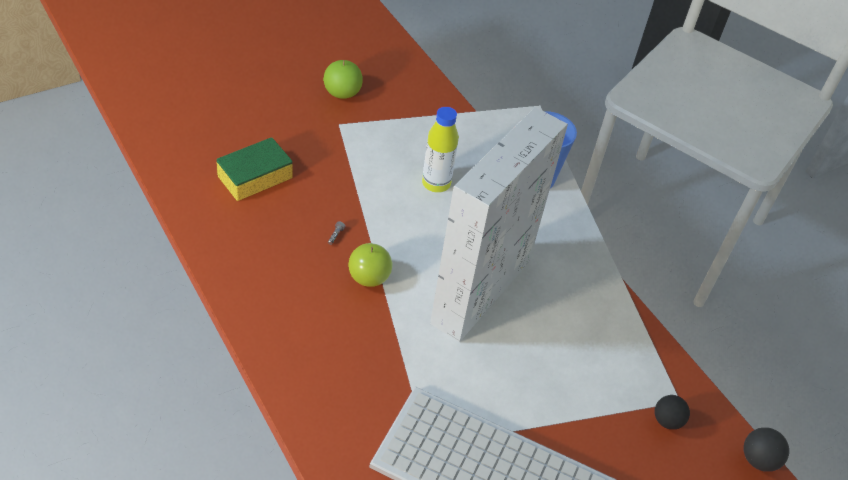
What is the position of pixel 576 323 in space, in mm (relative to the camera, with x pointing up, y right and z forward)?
(-121, 221, 1405)

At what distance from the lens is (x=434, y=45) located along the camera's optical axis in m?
3.104

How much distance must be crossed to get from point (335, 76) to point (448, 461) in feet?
2.344

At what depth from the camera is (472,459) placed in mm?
1229

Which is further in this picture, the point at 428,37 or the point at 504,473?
the point at 428,37

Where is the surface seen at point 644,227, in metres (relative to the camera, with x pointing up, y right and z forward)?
(0.034, 0.607, 2.667)

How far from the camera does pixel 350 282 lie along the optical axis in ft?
4.646

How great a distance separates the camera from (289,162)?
1.511 m

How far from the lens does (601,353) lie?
137.5cm

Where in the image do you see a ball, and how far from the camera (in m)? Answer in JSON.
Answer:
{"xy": [766, 449], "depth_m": 1.240}

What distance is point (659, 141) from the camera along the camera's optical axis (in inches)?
114.42

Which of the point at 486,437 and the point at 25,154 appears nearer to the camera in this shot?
the point at 486,437

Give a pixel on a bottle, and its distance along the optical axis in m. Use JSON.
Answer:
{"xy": [441, 151], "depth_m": 1.482}

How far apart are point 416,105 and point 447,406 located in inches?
24.16

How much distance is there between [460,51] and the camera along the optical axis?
309.7cm

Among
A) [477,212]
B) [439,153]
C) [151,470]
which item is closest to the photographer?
[477,212]

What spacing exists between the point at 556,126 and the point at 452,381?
37.0 cm

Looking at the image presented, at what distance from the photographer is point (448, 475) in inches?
47.57

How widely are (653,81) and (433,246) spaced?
3.623ft
